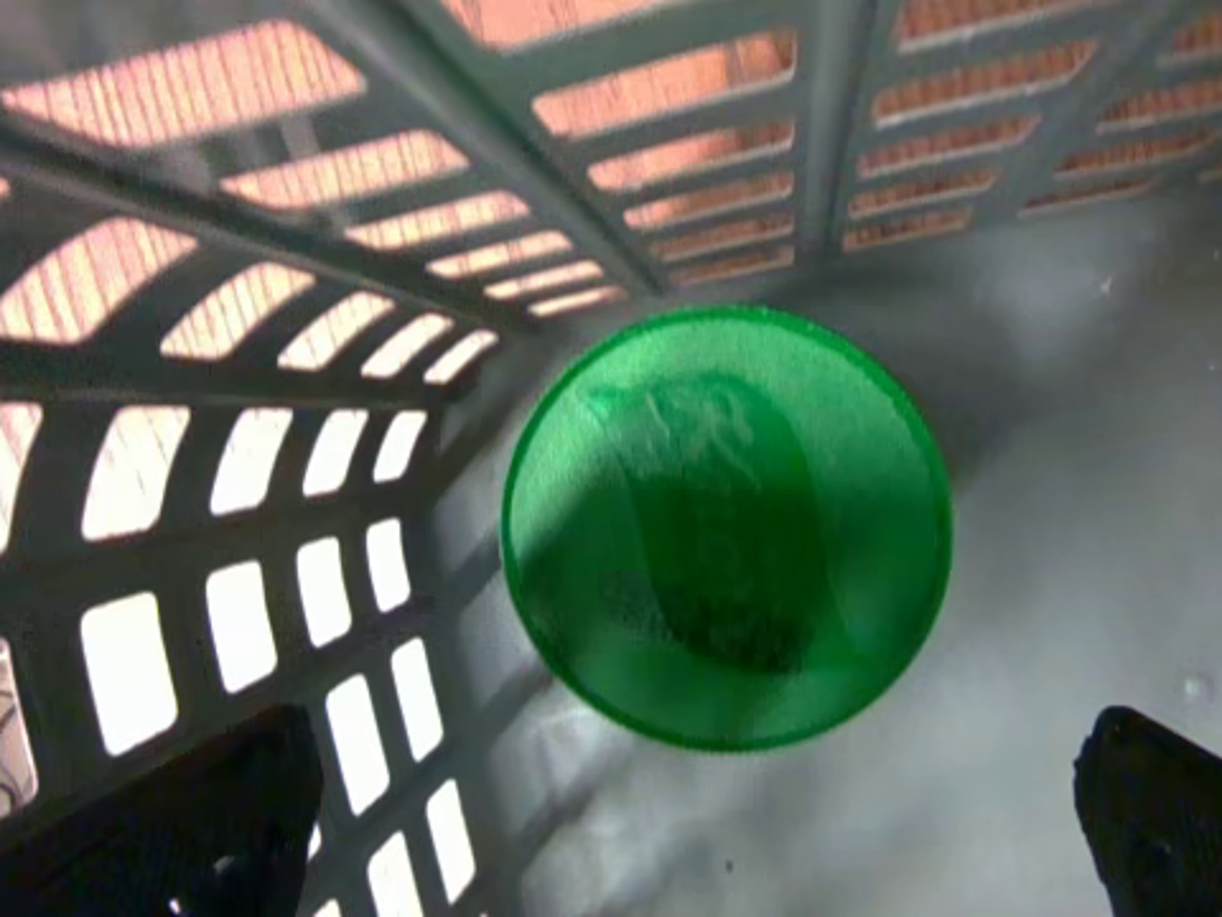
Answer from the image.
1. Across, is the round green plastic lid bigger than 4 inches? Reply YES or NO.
NO
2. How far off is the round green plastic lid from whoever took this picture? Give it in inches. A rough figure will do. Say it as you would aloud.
five inches
